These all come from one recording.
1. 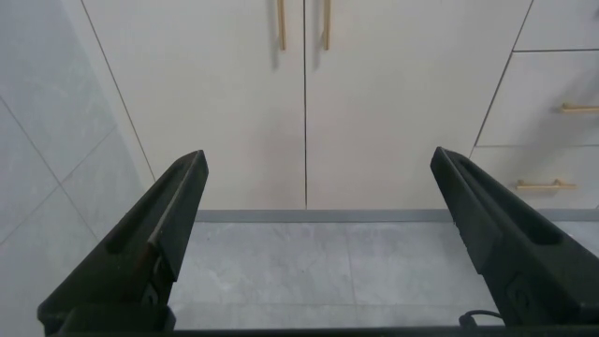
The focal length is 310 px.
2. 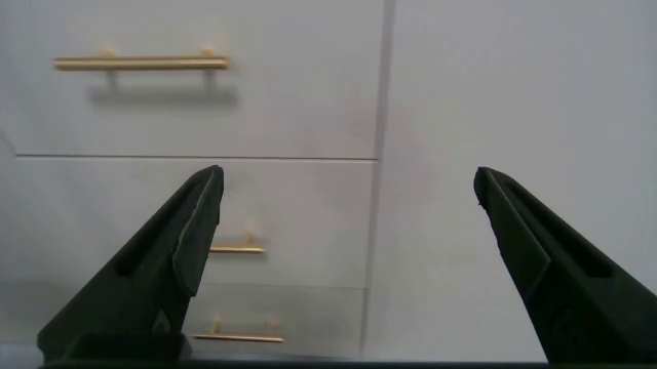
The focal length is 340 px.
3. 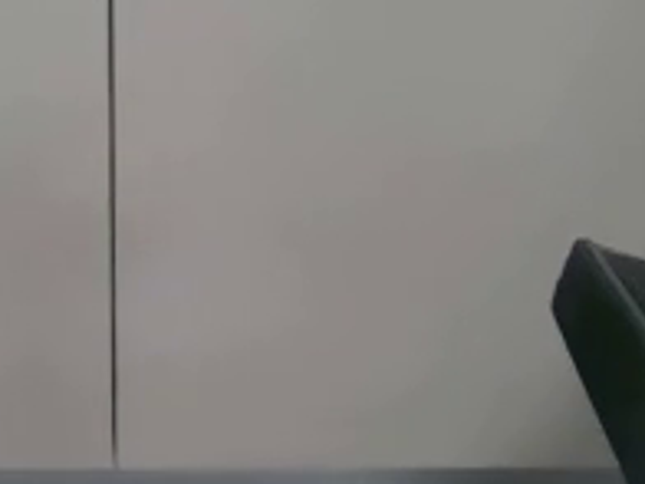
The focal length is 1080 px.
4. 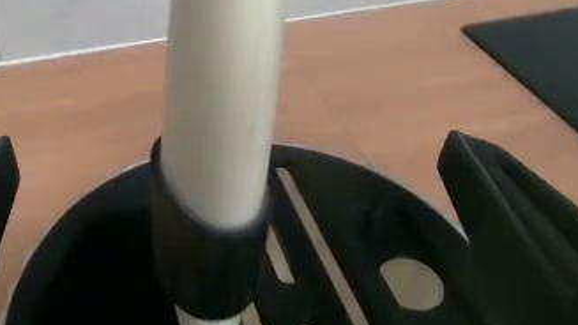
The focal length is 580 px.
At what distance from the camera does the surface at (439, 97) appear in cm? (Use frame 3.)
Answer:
71.3 cm.
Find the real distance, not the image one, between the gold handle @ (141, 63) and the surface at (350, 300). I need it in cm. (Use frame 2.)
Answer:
40.6 cm.
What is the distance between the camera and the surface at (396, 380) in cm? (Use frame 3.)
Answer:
85.8 cm.
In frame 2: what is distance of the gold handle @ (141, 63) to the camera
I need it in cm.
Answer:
26.5 cm.
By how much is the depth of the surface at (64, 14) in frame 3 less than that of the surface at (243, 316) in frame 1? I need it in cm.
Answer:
13.1 cm.
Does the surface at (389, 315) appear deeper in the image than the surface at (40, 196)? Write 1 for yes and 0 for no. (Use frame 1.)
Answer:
1
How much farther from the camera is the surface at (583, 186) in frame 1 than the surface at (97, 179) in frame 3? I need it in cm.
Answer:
12.8 cm.
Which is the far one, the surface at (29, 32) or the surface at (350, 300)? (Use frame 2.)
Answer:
The surface at (350, 300).
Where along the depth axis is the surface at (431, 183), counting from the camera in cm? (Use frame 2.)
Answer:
36.1 cm.
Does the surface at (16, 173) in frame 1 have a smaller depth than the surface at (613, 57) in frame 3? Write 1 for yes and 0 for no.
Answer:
1
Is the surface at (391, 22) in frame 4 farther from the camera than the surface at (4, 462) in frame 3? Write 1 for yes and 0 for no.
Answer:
0
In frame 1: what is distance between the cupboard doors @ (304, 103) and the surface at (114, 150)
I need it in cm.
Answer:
45.6 cm.
